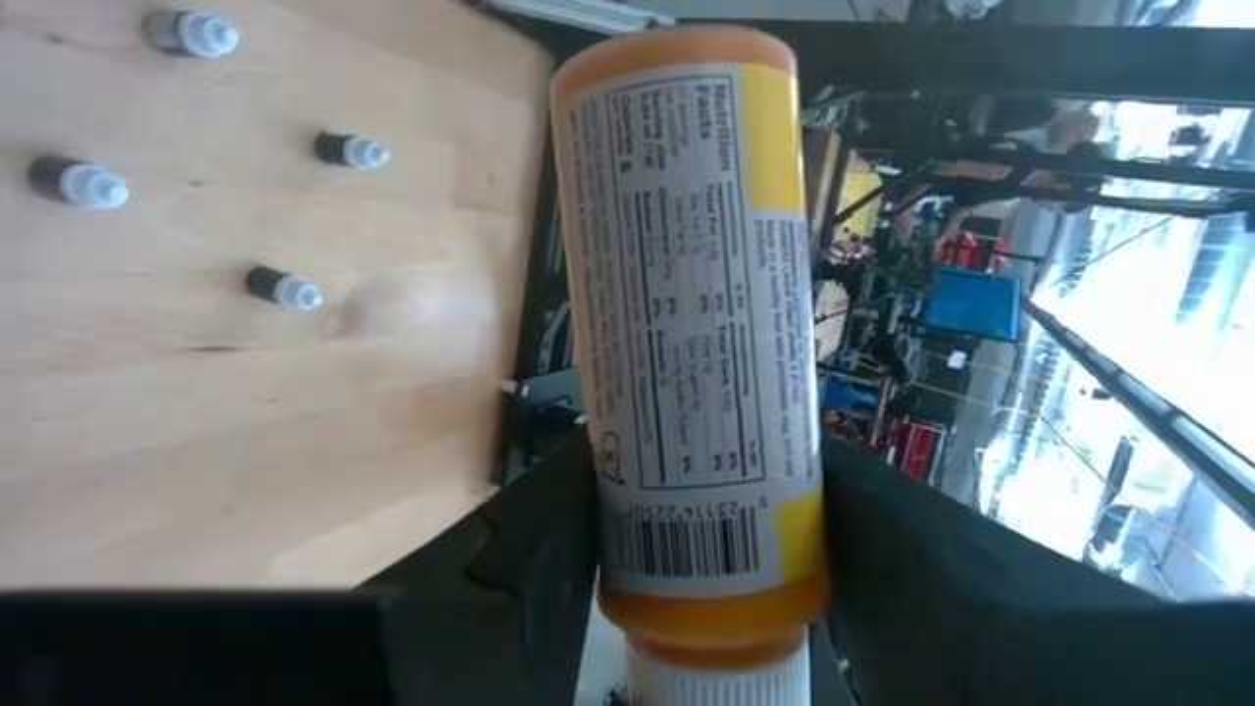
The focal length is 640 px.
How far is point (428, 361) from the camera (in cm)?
50.5
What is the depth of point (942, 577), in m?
0.063
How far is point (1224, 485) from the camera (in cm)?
356.1
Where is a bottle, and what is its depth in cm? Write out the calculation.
Pixel: (673, 100)
Edges: (583, 378), (812, 359)
Size in pixels = √((812 − 583)² + (378 − 359)²) = 230 px
Actual size ≈ 3.1 cm
Depth = focal length × actual size / size in pixels = 640 × 3.1 / 230 = 8.6 cm
